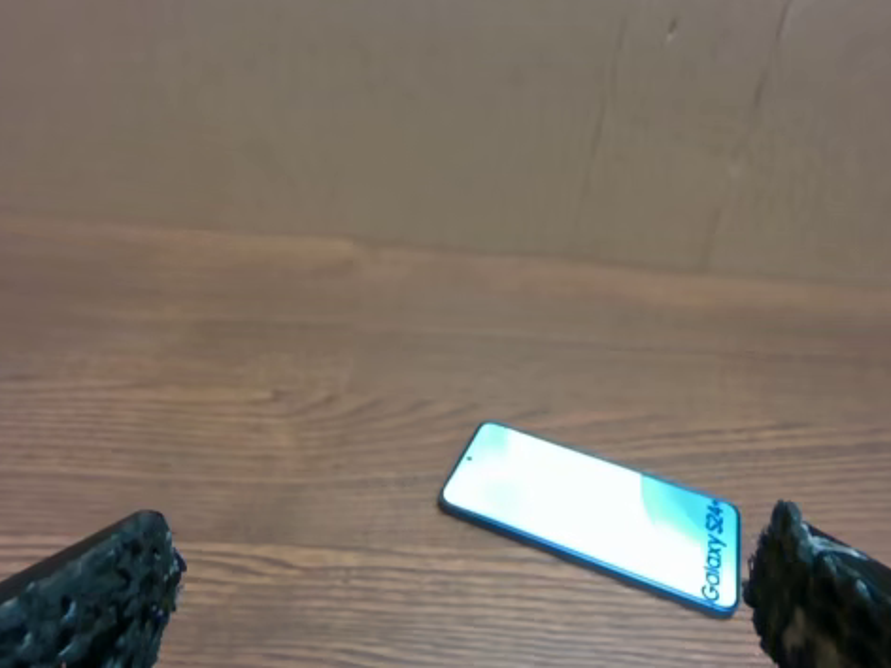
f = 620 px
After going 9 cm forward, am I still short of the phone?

yes

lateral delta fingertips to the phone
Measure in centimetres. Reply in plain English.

Roughly 7.8 cm right for the phone.

